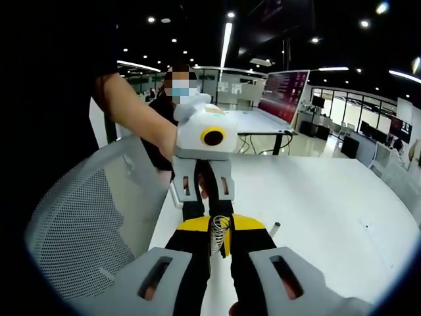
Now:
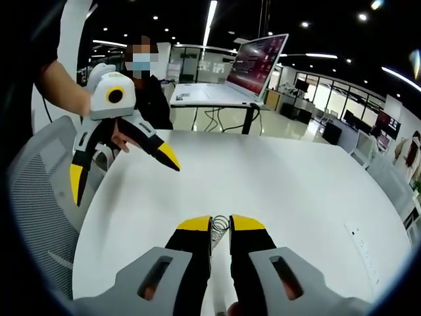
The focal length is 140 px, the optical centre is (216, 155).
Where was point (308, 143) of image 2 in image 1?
[330, 160]
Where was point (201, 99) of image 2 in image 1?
[247, 128]
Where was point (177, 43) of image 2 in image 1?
[196, 65]
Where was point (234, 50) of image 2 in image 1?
[251, 70]
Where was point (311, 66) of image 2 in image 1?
[325, 80]
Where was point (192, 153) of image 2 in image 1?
[240, 172]
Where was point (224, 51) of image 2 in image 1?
[241, 72]
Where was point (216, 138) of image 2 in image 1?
[255, 159]
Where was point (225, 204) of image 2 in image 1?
[274, 207]
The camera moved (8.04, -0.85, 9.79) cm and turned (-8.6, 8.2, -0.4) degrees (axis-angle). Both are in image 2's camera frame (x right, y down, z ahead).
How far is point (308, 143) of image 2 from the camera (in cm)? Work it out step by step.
In image 1: (330, 160)
Lens distortion: too large to triangulate
Estimated depth ~ 59.5 cm
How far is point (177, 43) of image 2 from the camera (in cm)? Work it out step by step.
In image 1: (196, 65)
Lens distortion: too large to triangulate
Estimated depth ~ 421.9 cm
